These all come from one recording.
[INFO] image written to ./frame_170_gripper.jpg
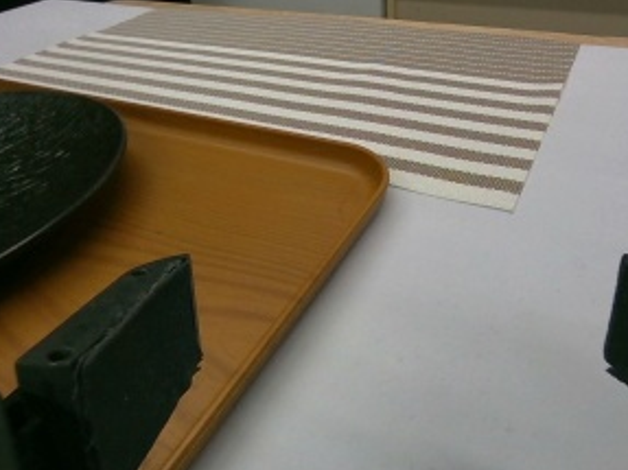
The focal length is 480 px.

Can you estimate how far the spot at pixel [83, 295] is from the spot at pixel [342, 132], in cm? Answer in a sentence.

I get 16cm.

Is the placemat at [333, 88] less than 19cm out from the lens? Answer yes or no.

no

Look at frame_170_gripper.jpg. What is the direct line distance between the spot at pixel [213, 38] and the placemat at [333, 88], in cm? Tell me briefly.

About 18cm, straight-line.

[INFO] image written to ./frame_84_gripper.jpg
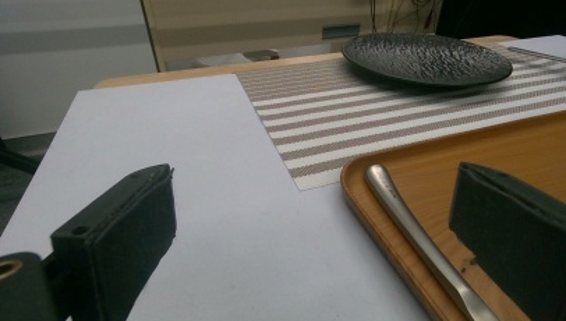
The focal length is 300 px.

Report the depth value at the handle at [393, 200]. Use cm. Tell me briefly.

Around 20cm.

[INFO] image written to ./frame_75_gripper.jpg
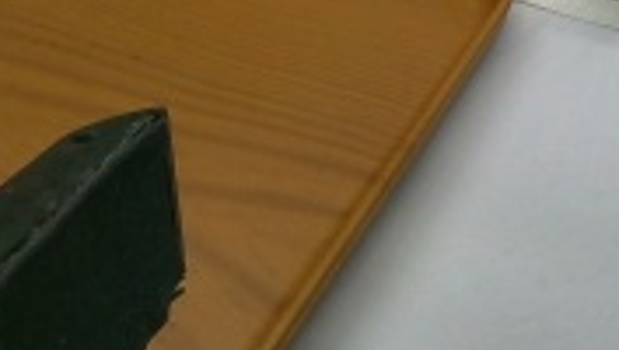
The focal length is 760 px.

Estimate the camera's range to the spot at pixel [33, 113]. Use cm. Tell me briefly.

20cm, roughly.

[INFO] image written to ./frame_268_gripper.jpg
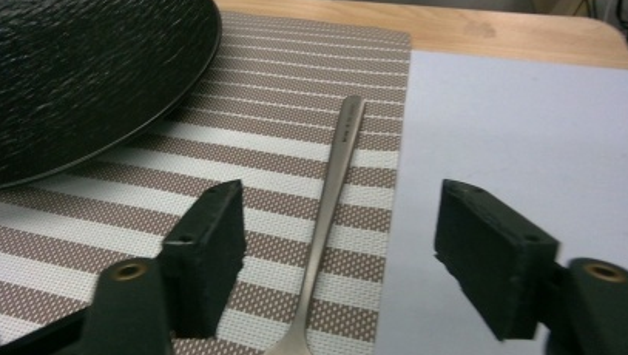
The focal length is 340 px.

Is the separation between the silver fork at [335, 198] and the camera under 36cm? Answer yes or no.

yes

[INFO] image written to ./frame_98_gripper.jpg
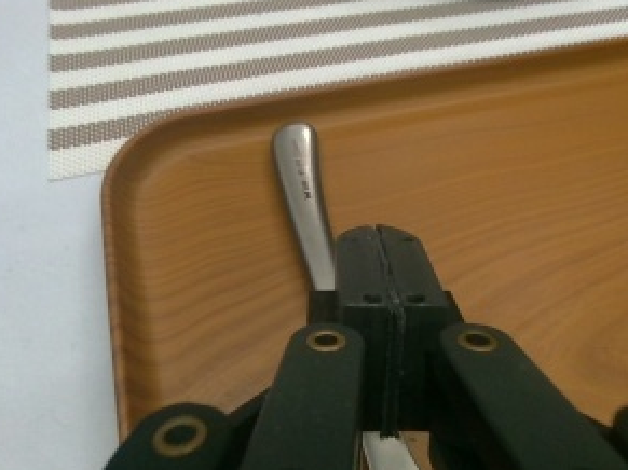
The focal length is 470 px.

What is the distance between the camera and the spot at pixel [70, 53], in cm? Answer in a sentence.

It's about 21cm away.

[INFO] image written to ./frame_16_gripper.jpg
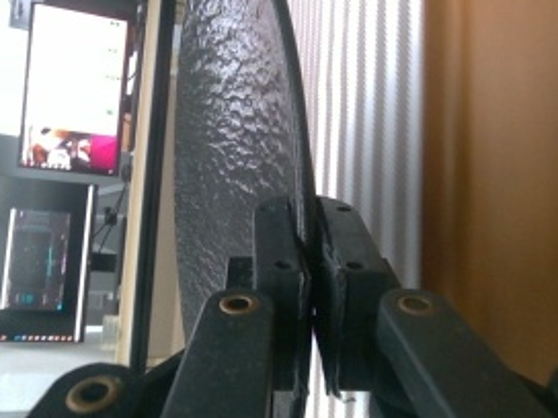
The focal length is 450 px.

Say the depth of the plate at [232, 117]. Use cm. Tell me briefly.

Roughly 18cm.

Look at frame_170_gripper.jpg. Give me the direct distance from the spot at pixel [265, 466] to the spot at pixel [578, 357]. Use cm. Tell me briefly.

Approximately 10cm.

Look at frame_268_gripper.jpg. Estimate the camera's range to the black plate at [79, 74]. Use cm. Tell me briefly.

Maybe 21cm.

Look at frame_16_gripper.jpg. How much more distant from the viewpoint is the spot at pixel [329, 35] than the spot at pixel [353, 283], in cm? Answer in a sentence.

The gap is 26cm.

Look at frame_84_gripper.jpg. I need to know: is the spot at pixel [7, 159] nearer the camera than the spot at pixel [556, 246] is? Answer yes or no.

no

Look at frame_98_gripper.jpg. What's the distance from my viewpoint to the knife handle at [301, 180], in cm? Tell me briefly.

Roughly 16cm from the viewpoint.

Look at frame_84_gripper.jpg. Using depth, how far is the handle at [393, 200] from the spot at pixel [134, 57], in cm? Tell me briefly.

Roughly 134cm.

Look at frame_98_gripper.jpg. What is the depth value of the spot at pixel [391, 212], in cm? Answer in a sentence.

It's about 17cm away.

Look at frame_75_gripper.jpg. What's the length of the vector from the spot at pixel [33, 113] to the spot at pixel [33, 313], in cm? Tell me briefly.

Best guess: 14cm.

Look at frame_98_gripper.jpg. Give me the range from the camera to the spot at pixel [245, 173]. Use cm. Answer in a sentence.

It's roughly 17cm from the lens.

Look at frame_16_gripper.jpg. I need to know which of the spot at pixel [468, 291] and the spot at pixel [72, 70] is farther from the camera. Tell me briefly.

The spot at pixel [72, 70], by depth.

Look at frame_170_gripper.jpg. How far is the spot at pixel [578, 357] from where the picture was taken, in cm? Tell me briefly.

Somewhere near 15cm.

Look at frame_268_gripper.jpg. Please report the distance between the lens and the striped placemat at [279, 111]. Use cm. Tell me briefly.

20cm or so.

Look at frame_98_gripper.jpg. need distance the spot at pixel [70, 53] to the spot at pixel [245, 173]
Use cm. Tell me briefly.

Estimated: 11cm.

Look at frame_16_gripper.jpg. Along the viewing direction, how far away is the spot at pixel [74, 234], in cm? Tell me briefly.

Close to 164cm.

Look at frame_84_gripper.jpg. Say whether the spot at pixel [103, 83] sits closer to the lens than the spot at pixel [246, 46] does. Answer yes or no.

yes

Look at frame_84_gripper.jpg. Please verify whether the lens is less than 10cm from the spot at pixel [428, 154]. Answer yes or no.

no

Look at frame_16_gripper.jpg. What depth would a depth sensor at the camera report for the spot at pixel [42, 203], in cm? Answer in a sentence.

I'd say 161cm.

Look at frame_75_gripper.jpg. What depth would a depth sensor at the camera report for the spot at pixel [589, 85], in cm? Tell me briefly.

Roughly 20cm from the viewpoint.

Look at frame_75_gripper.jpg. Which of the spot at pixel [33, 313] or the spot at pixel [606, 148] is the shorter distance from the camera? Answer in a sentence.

The spot at pixel [33, 313] is nearer the lens.

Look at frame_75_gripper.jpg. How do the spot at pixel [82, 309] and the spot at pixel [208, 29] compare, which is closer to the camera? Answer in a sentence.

The spot at pixel [82, 309] is nearer the lens.

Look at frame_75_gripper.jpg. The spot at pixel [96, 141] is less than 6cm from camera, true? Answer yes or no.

no

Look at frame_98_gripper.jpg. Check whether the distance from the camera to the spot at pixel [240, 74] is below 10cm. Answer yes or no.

no

